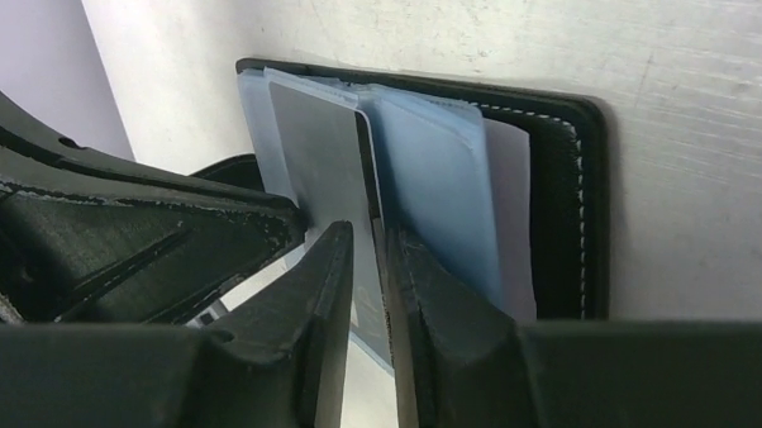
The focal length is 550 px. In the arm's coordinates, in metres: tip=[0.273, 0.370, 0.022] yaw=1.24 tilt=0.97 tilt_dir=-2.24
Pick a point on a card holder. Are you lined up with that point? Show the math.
Card holder: pixel (561, 119)
Spot straight below the gripper: (377, 229)
Error right in the image: about 0.047 m
Error up in the image: about 0.054 m
Image right, in the arm's axes = (cos(yaw), sin(yaw)) = (cos(1.24), sin(1.24)) = (0.325, 0.946)
Image up, in the arm's axes = (-sin(yaw), cos(yaw)) = (-0.946, 0.325)
Move = error right * image right + error up * image up = 0.047 * (0.325, 0.946) + 0.054 * (-0.946, 0.325) = (-0.036, 0.062) m
New position = tip + move = (0.273, 0.370) + (-0.036, 0.062) = (0.237, 0.432) m
Length of the move = sqrt((-0.036)^2 + 0.062^2) = 0.072 m
Lined up (within 0.02 m)? 0.072 >= 0.02, so no
